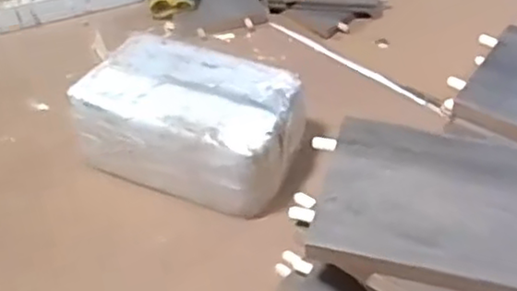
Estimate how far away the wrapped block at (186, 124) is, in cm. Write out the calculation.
Endpoints: (68, 89), (291, 163)
Actual size ≈ 23.6 cm
Size in the image = √((291 − 68)² + (163 − 89)²) = 235 px
Focal length ≈ 690 px
Depth = focal length × actual size / size in the image = 690 × 23.6 / 235 = 69.3 cm
